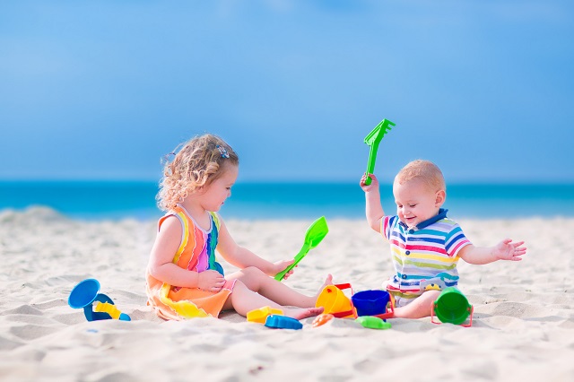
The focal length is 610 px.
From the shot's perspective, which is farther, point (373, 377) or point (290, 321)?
point (290, 321)

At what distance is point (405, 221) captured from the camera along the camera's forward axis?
3.45 m

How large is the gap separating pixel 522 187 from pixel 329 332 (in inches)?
1756

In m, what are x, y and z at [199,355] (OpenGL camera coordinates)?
(-0.35, -0.66, -2.43)

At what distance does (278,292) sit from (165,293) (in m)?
0.69

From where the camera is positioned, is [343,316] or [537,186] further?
[537,186]

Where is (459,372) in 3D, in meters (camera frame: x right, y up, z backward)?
(0.64, -0.67, -2.25)

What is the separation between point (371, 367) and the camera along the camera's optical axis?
2312mm

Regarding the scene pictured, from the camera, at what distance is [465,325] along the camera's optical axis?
10.2 feet

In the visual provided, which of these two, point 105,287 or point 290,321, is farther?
point 105,287

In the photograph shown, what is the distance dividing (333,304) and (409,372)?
42.8 inches

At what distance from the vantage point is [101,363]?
7.63 feet

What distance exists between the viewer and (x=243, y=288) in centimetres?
340

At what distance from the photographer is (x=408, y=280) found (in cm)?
339

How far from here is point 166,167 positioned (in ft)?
11.8

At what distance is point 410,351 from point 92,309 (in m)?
1.72

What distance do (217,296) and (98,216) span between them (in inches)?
683

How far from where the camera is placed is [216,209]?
3529 millimetres

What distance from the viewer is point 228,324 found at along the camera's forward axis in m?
2.99

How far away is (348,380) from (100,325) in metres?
1.29

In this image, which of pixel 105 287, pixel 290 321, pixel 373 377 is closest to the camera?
pixel 373 377

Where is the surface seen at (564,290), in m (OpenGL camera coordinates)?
(1.97, -0.70, -4.31)

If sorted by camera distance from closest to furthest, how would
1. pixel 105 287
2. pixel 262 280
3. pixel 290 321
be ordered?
pixel 290 321 < pixel 262 280 < pixel 105 287
